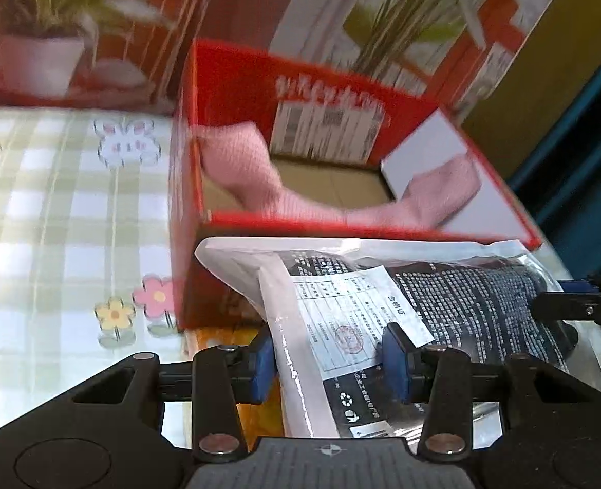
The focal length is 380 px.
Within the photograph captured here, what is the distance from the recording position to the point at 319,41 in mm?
497

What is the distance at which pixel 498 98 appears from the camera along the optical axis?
62.0 centimetres

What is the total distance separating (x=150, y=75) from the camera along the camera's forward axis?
458 millimetres

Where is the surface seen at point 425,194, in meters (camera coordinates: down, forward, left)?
(-0.055, 0.407, -0.136)

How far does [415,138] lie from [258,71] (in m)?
0.21

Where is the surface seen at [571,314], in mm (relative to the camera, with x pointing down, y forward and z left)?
(40, 176, -152)

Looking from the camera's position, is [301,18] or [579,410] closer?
[579,410]

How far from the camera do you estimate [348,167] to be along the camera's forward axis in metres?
0.48

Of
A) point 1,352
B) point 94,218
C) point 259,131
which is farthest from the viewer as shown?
point 259,131

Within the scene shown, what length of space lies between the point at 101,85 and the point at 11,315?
349 millimetres

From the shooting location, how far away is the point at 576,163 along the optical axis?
2.286ft

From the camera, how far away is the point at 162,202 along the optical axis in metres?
0.34

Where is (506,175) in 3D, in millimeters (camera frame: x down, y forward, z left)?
(-163, 807, -482)

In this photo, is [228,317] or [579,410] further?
[228,317]

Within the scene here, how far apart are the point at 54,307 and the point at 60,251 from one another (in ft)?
0.17

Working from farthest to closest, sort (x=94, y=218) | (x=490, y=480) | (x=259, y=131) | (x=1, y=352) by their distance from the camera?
(x=259, y=131), (x=94, y=218), (x=1, y=352), (x=490, y=480)

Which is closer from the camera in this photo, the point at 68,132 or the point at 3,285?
the point at 3,285

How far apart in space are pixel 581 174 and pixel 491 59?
0.37 meters

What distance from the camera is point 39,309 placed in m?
0.23

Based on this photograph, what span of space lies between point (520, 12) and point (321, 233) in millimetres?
572

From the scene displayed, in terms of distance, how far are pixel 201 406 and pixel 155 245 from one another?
255 mm

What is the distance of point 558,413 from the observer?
58 millimetres

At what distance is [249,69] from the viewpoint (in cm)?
34.4
